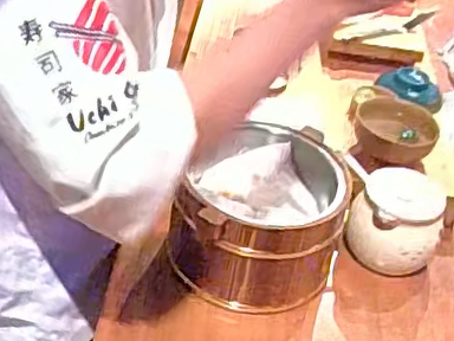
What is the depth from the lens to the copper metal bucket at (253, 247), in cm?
82.3
